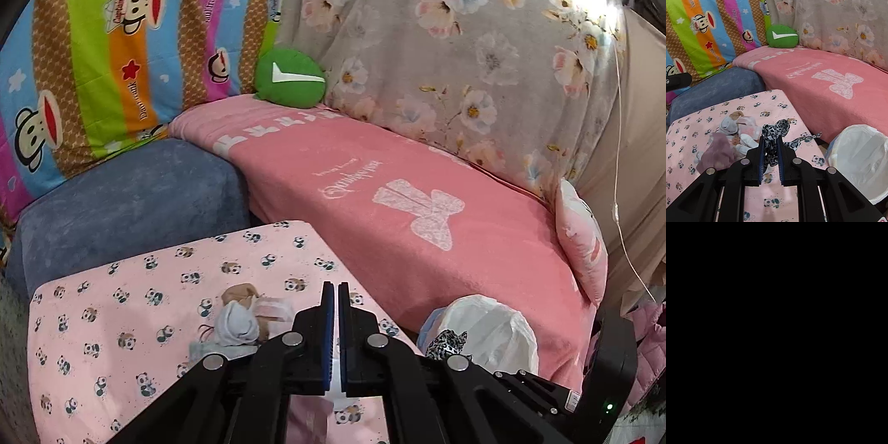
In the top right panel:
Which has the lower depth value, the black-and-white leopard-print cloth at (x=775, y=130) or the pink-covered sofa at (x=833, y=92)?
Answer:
the black-and-white leopard-print cloth
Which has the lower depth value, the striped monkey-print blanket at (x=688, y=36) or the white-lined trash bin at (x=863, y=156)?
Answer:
the white-lined trash bin
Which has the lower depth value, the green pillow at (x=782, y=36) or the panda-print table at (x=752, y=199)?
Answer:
the panda-print table
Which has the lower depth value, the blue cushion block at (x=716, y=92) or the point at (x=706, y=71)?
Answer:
the blue cushion block at (x=716, y=92)
